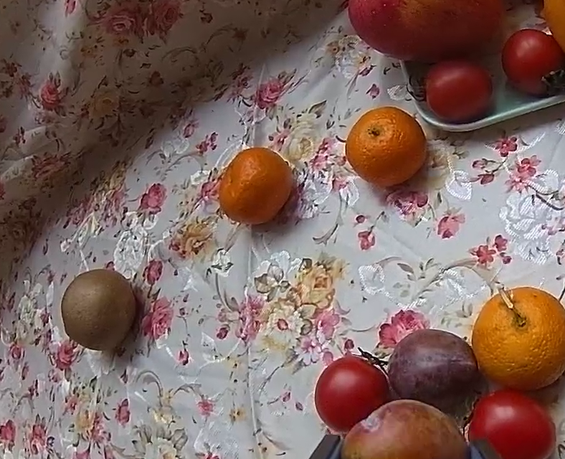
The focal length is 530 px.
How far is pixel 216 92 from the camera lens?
14.85 inches

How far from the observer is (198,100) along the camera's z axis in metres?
0.384

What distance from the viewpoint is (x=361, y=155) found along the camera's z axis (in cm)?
26.0

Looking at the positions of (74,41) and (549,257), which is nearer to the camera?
(549,257)

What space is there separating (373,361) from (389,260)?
0.167ft

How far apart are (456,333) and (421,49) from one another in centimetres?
14.0

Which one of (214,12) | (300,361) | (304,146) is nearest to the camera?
(300,361)

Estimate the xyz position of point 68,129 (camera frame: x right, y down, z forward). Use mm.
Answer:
(-166, -80, 384)

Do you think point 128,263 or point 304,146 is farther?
point 128,263

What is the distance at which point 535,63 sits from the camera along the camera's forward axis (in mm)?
227

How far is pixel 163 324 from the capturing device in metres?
0.332

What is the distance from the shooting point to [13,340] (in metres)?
0.440

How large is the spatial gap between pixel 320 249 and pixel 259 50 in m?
0.167

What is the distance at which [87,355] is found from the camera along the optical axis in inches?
14.48

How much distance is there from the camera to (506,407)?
0.187m

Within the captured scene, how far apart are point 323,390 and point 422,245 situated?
85mm

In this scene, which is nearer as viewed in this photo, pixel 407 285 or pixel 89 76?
pixel 407 285

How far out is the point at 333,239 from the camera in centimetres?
28.3

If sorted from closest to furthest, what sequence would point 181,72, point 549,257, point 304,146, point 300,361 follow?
point 549,257, point 300,361, point 304,146, point 181,72

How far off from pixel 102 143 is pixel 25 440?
25.2cm

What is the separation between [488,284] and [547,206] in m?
0.047

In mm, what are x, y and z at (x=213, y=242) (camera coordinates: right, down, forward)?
(-43, 7, 328)

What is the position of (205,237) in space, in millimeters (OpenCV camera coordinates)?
(-48, 4, 329)
